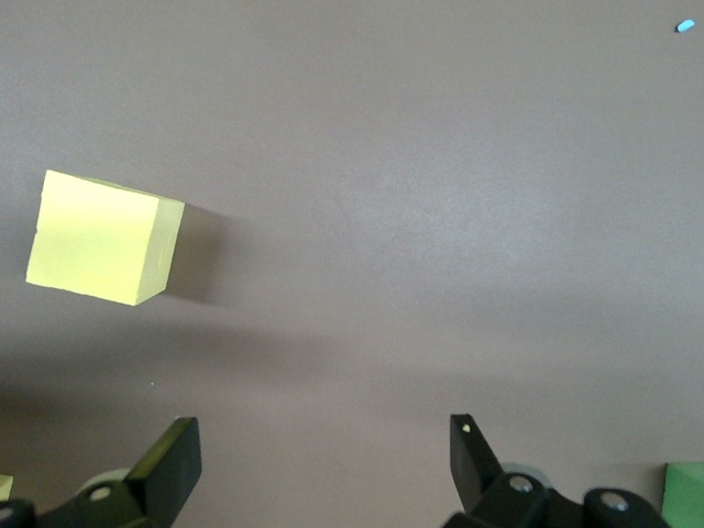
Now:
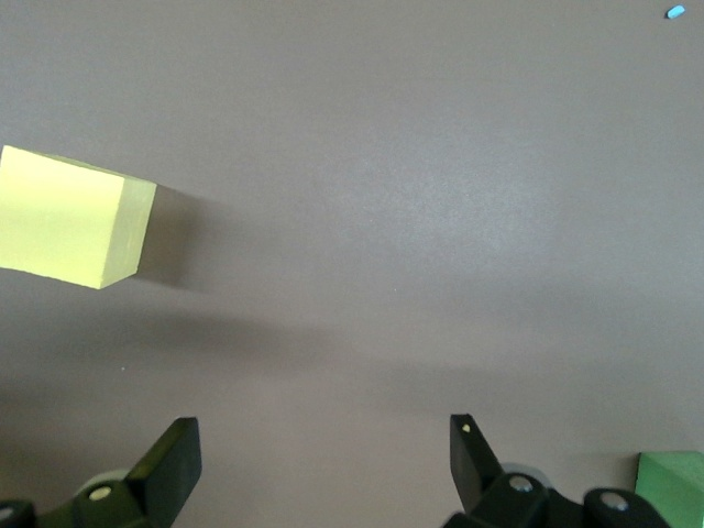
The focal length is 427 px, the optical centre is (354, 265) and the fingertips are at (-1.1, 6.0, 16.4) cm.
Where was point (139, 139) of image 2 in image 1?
[168, 160]
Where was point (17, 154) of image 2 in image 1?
[58, 178]
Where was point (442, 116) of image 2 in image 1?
[460, 131]
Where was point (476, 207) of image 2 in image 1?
[495, 219]
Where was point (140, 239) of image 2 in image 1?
[169, 256]
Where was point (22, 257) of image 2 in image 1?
[62, 276]
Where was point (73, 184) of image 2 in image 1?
[110, 205]
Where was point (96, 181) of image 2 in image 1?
[131, 202]
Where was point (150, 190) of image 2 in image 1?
[179, 209]
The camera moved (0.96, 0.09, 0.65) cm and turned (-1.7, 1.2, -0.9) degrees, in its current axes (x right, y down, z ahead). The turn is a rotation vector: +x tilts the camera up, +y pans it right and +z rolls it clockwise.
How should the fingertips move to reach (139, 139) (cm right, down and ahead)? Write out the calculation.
Same point in image 1: (168, 160)
Lens distortion: small
Corrected for the turn = (168, 160) rotated by (1.7, -1.2, 0.9) degrees = (158, 142)
Shift in x = 158 - 139 = 19 px
Pixels from centre = 158 - 354 = -196 px
Depth = (focal length * move right - pixels from centre * move ahead) / shift = (427 * 0.96 - (-196) * 0.65) / 19 = (409.92 - (-127.4)) / 19 = 537.32 / 19 = 28.3 cm
Right of the camera ~ -14.4 cm
Down from the camera ~ -8.5 cm
From the fingertips = (right, down, depth) - fingertips = (-14.4, -8.5, 28.3) - (-1.1, 6.0, 16.4) = (-13.3, -14.5, 11.9) cm
If I closed now, would that point be between the fingertips? no
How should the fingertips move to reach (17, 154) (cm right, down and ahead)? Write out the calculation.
Same point in image 1: (58, 178)
Lens distortion: small
Corrected for the turn = (58, 178) rotated by (1.7, -1.2, 0.9) degrees = (44, 158)
Shift in x = 44 - 17 = 27 px
Pixels from centre = 44 - 354 = -310 px
Depth = (focal length * move right - pixels from centre * move ahead) / shift = (427 * 0.96 - (-310) * 0.65) / 27 = (409.92 - (-201.5)) / 27 = 611.42 / 27 = 22.6 cm
Right of the camera ~ -18.1 cm
Down from the camera ~ -6.0 cm
From the fingertips = (right, down, depth) - fingertips = (-18.1, -6.0, 22.6) - (-1.1, 6.0, 16.4) = (-17.0, -12.0, 6.2) cm
If I closed now, would that point be between the fingertips? no
